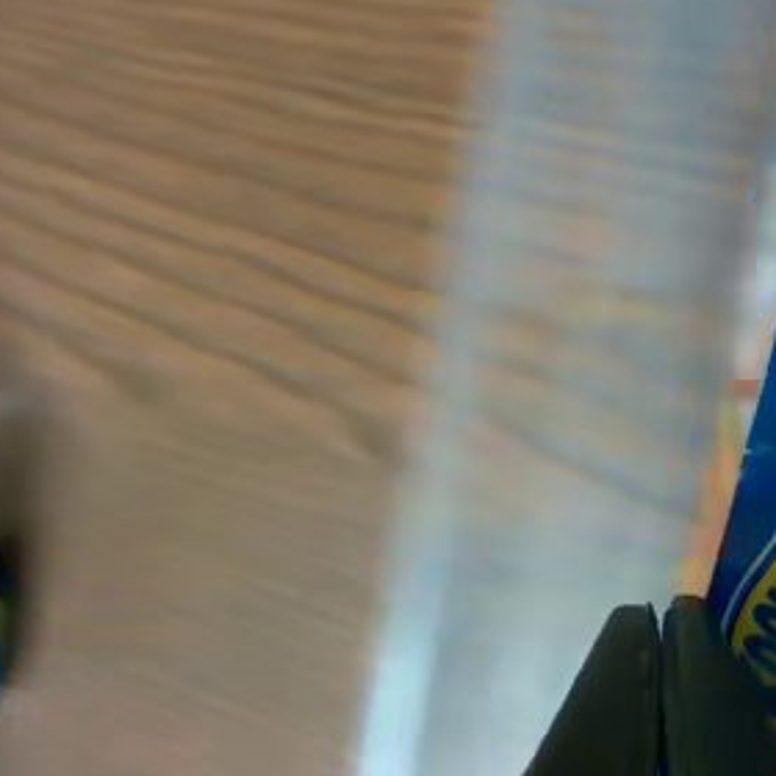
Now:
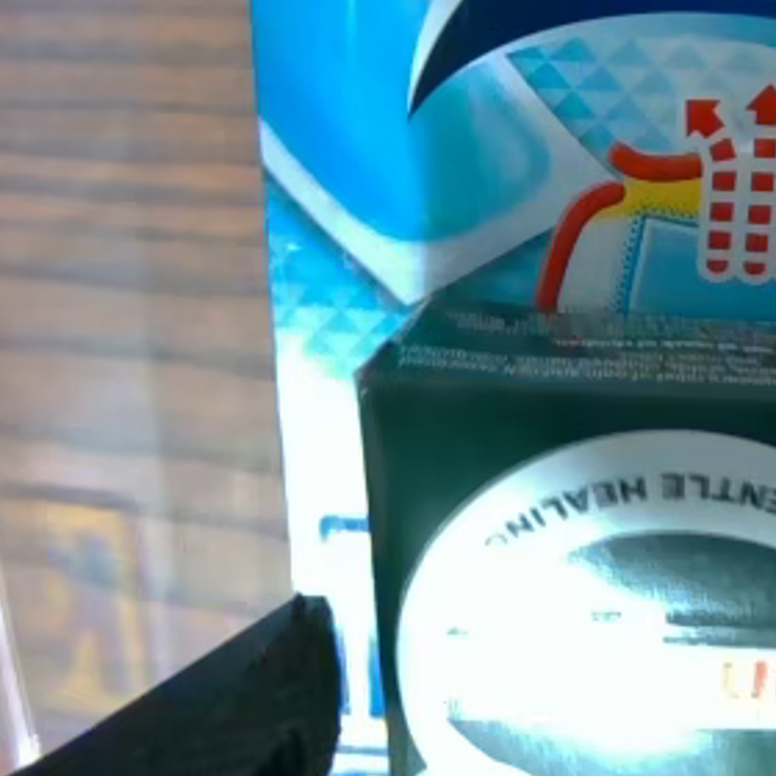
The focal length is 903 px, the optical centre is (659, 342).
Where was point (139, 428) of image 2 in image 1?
[593, 328]
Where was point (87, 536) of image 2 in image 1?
[528, 405]
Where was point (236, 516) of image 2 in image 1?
[639, 409]
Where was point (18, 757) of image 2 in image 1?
[414, 579]
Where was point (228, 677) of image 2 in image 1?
on the gripper
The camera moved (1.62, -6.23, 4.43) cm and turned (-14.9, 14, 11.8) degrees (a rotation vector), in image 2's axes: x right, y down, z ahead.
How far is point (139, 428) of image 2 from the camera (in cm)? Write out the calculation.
In image 1: (593, 328)
Lens distortion: small
With the camera's turn undone = (593, 328) rotated by (14.9, -14, -11.8) degrees = (328, 120)
Shift in y = 120 − 428 = -308 px
Pixels from centre = 120 − 342 = -222 px
Depth = (focal length × move down − pixels from centre × move ahead) ÷ shift = (903 × (-6.23) − (-222) × 4.43) ÷ (-308) = (-5625.69 − (-983.46)) ÷ (-308) = -4642.23 ÷ (-308) = 15.1 cm
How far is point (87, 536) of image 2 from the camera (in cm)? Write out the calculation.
In image 1: (528, 405)
Lens distortion: small
With the camera's turn undone = (528, 405) rotated by (14.9, -14, -11.8) degrees = (279, 217)
Shift in y = 217 − 536 = -319 px
Pixels from centre = 217 − 342 = -125 px
Depth = (focal length × move down − pixels from centre × move ahead) ÷ shift = (903 × (-6.23) − (-125) × 4.43) ÷ (-319) = (-5625.69 − (-553.75)) ÷ (-319) = -5071.94 ÷ (-319) = 15.9 cm
